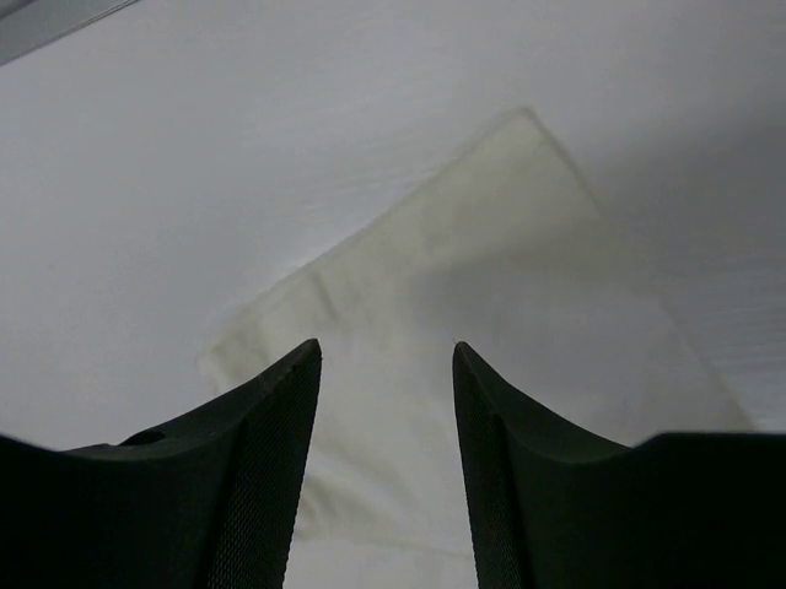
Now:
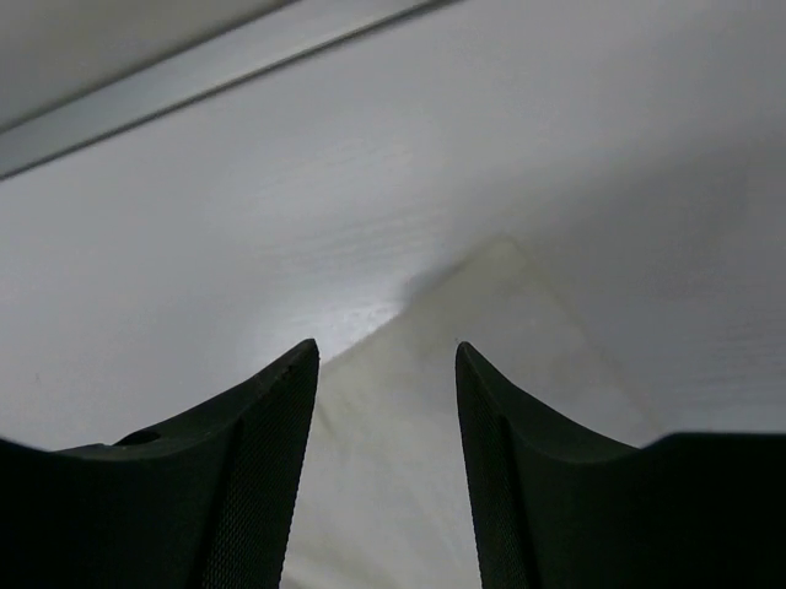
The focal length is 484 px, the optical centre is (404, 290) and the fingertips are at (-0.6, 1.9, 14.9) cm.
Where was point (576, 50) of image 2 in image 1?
out of view
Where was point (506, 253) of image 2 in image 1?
[523, 127]
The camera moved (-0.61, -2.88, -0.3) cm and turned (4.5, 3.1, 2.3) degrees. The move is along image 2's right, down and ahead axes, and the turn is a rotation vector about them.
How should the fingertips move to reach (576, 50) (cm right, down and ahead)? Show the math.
Match in image 1: out of view, so can't triangulate
Estimated depth ≈ 16.5 cm
Right of the camera ≈ 6.0 cm
Down from the camera ≈ -8.3 cm
Offset = (right, down, depth) - fingertips = (6.0, -8.3, 16.5) - (-0.6, 1.9, 14.9) = (6.6, -10.2, 1.6) cm
If I closed now, would that point be between the fingertips? no
